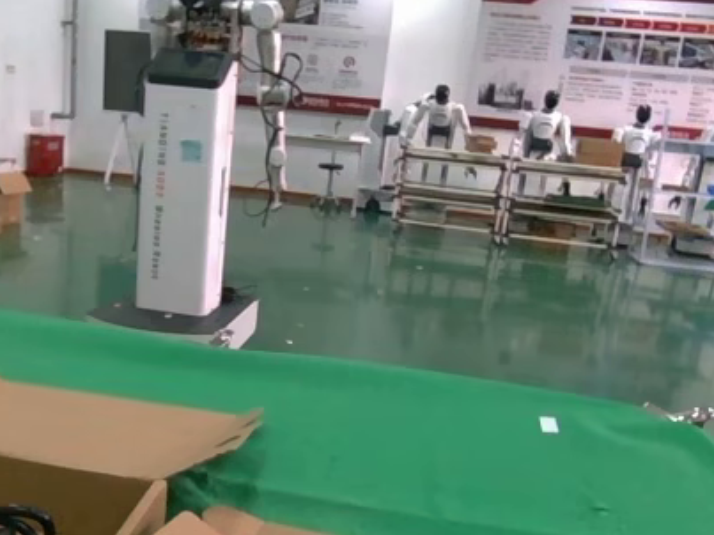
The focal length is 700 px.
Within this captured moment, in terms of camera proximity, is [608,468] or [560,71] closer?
[608,468]

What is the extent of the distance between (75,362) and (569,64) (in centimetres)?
653.5

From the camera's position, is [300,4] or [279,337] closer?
[279,337]

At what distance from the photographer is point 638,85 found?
657.5 cm

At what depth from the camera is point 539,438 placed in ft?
2.220

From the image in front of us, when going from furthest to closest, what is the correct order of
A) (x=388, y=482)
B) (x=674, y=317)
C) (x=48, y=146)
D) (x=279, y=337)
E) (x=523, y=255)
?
(x=48, y=146)
(x=523, y=255)
(x=674, y=317)
(x=279, y=337)
(x=388, y=482)

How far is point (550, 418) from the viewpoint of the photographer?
2.387 ft

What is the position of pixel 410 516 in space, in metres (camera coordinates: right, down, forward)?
(0.040, 0.187, 0.514)

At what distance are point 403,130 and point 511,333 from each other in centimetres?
312.5

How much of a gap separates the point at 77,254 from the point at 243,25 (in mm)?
2515

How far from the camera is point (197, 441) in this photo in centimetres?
54.3

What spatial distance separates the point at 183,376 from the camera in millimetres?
733

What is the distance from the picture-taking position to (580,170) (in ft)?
19.742

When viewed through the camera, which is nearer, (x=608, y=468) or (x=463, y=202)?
(x=608, y=468)

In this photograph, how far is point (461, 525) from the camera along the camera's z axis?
0.512 m

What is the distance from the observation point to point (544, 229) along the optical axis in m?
6.330

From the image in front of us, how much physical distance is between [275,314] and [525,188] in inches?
133.47

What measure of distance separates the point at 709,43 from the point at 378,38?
2.896 m

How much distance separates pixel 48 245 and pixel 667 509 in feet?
15.529

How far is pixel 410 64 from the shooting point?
669.8cm

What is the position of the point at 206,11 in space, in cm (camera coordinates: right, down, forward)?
(-55.1, -93.0, 254.5)

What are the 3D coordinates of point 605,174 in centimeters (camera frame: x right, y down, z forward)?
(204.5, -76.3, 600.9)

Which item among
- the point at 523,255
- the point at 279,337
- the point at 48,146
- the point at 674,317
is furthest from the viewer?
the point at 48,146
